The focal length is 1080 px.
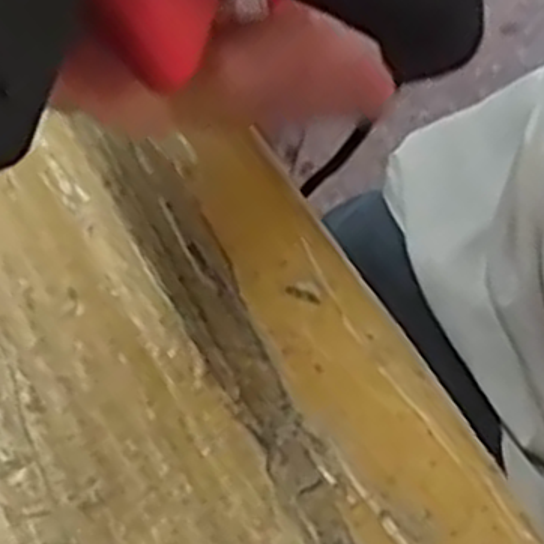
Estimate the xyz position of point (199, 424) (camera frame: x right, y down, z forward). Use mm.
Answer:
(-14, 30, 210)

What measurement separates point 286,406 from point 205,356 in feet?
0.07

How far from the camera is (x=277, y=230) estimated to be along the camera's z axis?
23.9 centimetres

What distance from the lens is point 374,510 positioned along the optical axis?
19.5 centimetres

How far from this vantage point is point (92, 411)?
8.41 inches

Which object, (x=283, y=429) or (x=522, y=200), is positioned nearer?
(x=283, y=429)

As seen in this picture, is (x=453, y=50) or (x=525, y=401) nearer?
(x=453, y=50)

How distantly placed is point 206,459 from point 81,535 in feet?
0.09

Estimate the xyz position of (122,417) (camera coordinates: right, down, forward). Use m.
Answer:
(-0.030, 0.029, 0.212)

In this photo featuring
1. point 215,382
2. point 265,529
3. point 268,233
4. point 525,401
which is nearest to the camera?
point 265,529

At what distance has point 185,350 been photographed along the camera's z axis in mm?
221

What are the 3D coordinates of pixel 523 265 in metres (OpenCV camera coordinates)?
(0.089, -0.002, 0.382)

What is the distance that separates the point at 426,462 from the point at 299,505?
25 millimetres

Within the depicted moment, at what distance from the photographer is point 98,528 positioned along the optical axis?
197 mm

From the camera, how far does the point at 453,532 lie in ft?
0.63

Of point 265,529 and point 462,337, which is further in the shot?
point 462,337

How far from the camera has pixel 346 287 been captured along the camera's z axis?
0.747 ft

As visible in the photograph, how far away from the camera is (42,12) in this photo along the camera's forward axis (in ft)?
0.48

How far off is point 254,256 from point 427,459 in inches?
2.38

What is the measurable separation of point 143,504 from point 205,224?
0.07 m

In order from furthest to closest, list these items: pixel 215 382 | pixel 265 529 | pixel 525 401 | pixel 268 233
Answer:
pixel 525 401 → pixel 268 233 → pixel 215 382 → pixel 265 529

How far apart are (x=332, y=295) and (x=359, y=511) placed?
0.05m

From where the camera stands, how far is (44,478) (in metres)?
0.20
